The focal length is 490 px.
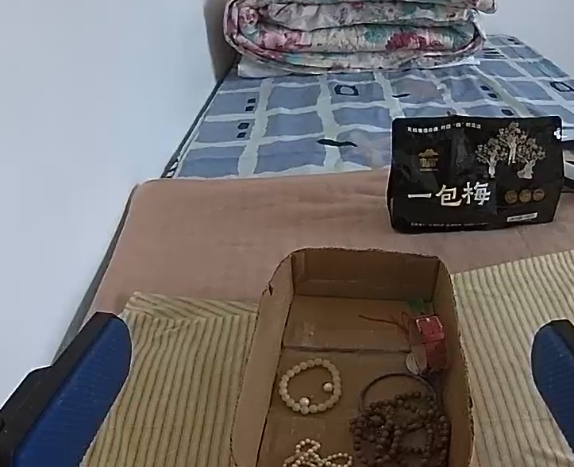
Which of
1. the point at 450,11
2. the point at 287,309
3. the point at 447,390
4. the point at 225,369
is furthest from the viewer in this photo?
the point at 450,11

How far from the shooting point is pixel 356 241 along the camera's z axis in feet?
2.057

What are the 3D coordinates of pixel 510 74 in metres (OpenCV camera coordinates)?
(0.626, -0.439, 1.218)

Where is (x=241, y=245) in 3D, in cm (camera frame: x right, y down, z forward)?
(-5.9, 1.5, 63.8)

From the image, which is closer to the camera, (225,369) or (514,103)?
(225,369)

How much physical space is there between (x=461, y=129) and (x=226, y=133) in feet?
1.829

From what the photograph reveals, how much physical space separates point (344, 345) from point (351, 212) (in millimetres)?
252

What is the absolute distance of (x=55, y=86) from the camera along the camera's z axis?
51.3 cm

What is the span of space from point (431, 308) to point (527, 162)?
0.802 ft

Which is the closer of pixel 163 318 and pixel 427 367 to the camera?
pixel 427 367

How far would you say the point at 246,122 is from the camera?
3.425 ft

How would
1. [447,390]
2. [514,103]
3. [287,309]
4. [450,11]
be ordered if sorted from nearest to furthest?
[447,390]
[287,309]
[514,103]
[450,11]

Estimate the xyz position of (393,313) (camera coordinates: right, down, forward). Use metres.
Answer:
(0.111, 0.085, 0.506)

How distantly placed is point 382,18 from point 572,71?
104.0 cm

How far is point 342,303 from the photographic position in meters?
0.522

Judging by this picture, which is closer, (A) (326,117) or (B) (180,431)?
(B) (180,431)

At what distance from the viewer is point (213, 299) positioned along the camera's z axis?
1.819 feet

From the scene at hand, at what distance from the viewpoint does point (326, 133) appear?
929mm

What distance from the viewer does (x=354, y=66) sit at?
1.266m

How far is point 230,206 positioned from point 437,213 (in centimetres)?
29.5

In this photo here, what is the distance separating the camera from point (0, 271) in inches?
16.42

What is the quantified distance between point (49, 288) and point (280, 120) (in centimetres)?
65.6

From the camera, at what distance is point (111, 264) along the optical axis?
618 mm
